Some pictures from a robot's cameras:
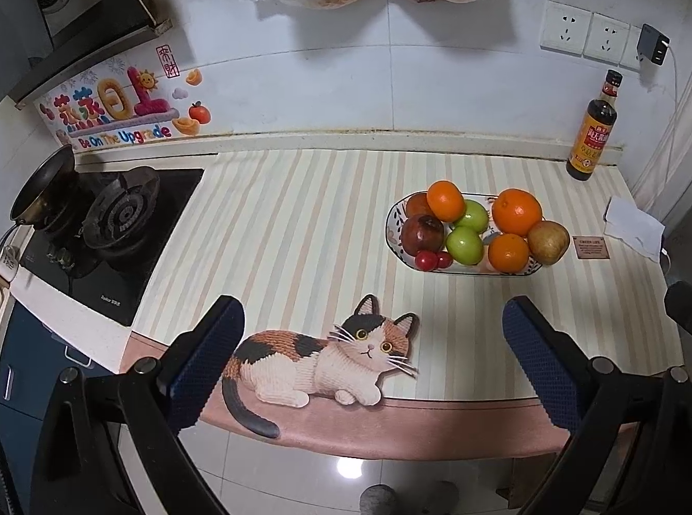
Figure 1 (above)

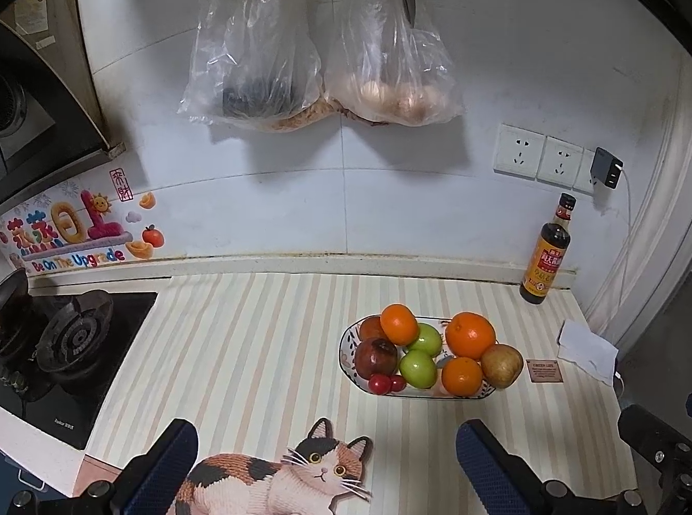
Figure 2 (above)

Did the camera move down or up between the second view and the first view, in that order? down
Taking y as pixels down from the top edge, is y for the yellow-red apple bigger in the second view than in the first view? yes
